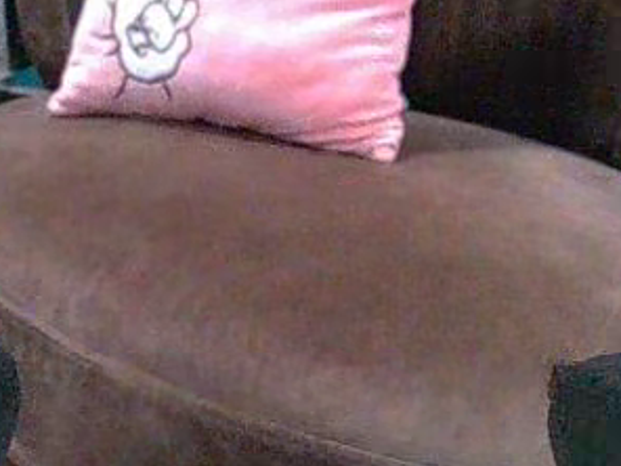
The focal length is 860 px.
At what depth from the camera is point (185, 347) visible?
45.6 cm

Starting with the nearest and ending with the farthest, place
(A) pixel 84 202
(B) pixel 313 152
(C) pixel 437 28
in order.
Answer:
(A) pixel 84 202, (B) pixel 313 152, (C) pixel 437 28

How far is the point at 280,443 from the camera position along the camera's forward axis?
43.5 cm

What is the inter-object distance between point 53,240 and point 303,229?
157 millimetres

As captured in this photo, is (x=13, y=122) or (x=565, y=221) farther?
(x=13, y=122)

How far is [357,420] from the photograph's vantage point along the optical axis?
1.394 ft

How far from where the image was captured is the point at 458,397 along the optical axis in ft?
1.395

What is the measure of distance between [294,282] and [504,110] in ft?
1.420

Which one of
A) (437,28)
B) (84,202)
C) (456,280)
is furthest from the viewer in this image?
(437,28)

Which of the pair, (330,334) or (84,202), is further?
(84,202)

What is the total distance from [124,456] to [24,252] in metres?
0.146

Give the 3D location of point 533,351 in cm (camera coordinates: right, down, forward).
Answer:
(11.3, 6.1, 44.8)

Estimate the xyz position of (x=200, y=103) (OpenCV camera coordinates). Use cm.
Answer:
(-8.2, -9.5, 64.1)

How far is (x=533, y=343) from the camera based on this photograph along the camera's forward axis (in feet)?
1.489

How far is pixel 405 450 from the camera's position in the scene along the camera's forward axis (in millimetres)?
419

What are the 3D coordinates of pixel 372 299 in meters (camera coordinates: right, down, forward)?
(0.033, 0.037, 0.471)

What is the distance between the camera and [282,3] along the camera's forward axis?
0.616m

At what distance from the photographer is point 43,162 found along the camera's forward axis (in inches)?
24.14

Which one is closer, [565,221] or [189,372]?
[189,372]

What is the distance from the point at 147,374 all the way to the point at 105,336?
0.036 metres

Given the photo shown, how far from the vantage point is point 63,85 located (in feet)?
2.252

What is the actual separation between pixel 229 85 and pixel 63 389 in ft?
0.828

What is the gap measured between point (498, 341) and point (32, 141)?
0.392m
